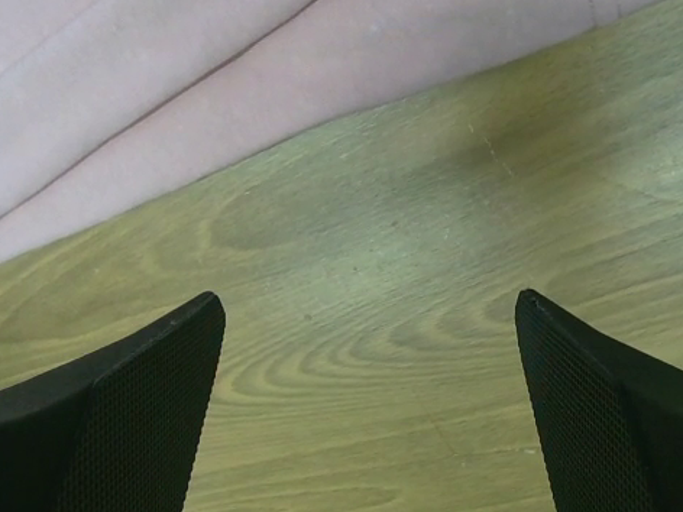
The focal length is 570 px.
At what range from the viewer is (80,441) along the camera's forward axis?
88 millimetres

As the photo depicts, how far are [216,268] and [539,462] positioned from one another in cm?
16.0

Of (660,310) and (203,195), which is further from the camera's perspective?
(203,195)

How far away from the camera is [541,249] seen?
0.197 meters

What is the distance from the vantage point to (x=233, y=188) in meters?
0.229

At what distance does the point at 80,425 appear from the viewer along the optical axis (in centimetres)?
8.8

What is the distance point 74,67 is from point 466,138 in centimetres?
15.4

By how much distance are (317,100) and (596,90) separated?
0.093m

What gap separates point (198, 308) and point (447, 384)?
13.0cm

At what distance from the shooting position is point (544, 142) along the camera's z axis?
0.181m

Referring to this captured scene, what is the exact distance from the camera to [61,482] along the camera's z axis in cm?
8.3

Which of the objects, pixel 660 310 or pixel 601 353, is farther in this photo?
pixel 660 310

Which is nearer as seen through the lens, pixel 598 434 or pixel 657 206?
pixel 598 434

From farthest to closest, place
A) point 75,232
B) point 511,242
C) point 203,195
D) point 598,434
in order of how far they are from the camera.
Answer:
point 75,232 → point 203,195 → point 511,242 → point 598,434

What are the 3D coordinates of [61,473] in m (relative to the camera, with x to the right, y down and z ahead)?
(-0.039, 0.030, 0.083)

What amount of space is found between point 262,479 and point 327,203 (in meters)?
0.158

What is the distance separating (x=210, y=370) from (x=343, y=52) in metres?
0.111

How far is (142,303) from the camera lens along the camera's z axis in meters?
0.272

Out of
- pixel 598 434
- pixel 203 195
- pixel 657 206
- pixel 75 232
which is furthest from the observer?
pixel 75 232

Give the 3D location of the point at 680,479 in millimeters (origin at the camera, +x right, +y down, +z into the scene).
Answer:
(41, 27, 66)

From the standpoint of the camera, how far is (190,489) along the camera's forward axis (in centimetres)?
31.9

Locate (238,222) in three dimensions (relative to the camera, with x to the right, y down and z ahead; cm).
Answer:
(-4.2, -1.4, 23.5)

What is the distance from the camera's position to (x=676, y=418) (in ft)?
0.217
